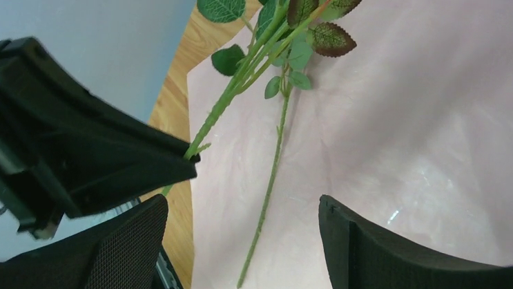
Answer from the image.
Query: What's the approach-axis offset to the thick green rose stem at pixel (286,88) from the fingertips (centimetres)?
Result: 23.6 centimetres
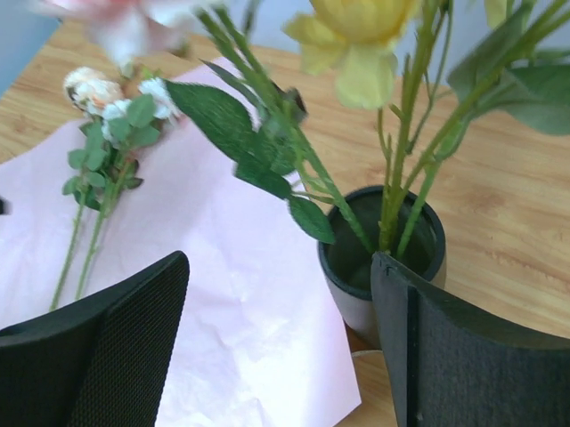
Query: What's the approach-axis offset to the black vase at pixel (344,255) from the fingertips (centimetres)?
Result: 5.1 centimetres
